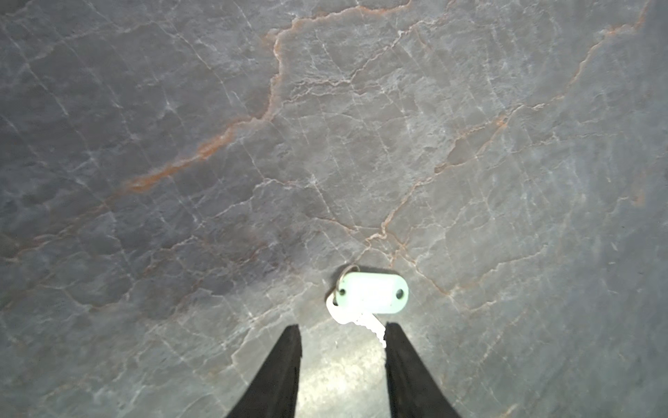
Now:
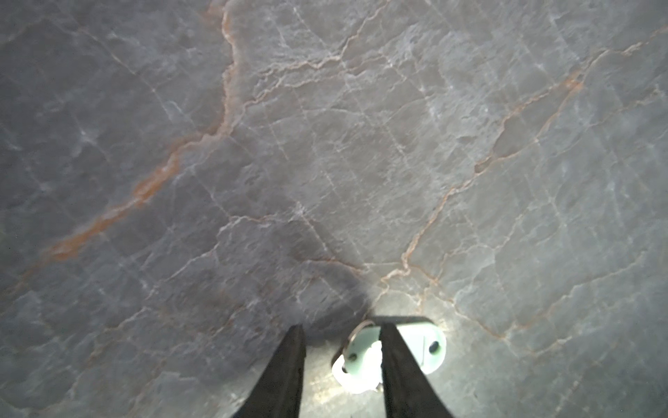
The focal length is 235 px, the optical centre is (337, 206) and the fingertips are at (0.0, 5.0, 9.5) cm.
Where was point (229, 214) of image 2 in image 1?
[264, 176]
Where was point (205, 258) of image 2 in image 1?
[242, 206]
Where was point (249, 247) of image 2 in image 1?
[275, 202]
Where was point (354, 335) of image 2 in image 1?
[343, 275]
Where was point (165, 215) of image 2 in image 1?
[218, 170]
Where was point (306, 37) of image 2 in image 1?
[329, 64]
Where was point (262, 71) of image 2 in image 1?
[297, 82]
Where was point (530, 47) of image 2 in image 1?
[474, 95]
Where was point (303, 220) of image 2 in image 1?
[315, 188]
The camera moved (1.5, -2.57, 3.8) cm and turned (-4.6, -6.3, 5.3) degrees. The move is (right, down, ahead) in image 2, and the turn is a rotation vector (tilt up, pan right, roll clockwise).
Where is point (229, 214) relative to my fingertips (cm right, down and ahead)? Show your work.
Same point in image 1: (264, 176)
Lens distortion: small
Corrected for the turn = (264, 176) rotated by (4.6, 6.3, -5.3) degrees = (288, 163)
Shift in x = 288 - 229 = 59 px
Pixels from centre = 288 - 337 = -49 px
Depth = (focal length * move right - pixels from centre * move ahead) / shift = (235 * 1.5 - (-49) * 3.8) / 59 = (352.5 - (-186.2)) / 59 = 538.7 / 59 = 9.1 cm
Right of the camera = (x - centre x) * depth / focal length = (229 - 337) * 9.1 / 235 = -4.2 cm
Down from the camera = (y - centre y) * depth / focal length = (214 - 206) * 9.1 / 235 = 0.3 cm
Offset = (right, down, depth) - fingertips = (-4.2, 0.3, 9.1) - (0.0, 5.0, 9.5) = (-4.2, -4.7, -0.4) cm
Between the fingers? no
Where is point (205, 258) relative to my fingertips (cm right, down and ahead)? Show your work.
Same point in image 1: (242, 206)
Lens distortion: small
Corrected for the turn = (242, 206) rotated by (4.6, 6.3, -5.3) degrees = (270, 195)
Shift in x = 270 - 205 = 65 px
Pixels from centre = 270 - 337 = -67 px
Depth = (focal length * move right - pixels from centre * move ahead) / shift = (235 * 1.5 - (-67) * 3.8) / 65 = (352.5 - (-254.6)) / 65 = 607.1 / 65 = 9.3 cm
Right of the camera = (x - centre x) * depth / focal length = (205 - 337) * 9.3 / 235 = -5.2 cm
Down from the camera = (y - centre y) * depth / focal length = (258 - 206) * 9.3 / 235 = 2.1 cm
Offset = (right, down, depth) - fingertips = (-5.2, 2.1, 9.3) - (0.0, 5.0, 9.5) = (-5.2, -2.9, -0.2) cm
Between the fingers? no
